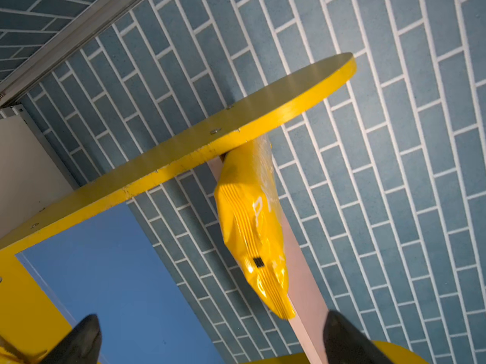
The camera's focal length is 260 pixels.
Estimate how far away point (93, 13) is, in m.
0.44
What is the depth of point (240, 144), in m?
0.21
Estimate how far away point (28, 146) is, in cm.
52.5
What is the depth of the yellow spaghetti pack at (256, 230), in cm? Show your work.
Actual size ≈ 3.7 cm
Opposite edges: (223, 237), (281, 226)
Size in the image = √((281 − 223)² + (237 − 226)²) = 59 px
Depth = focal length × actual size / size in the image = 260 × 3.7 / 59 = 16.3 cm
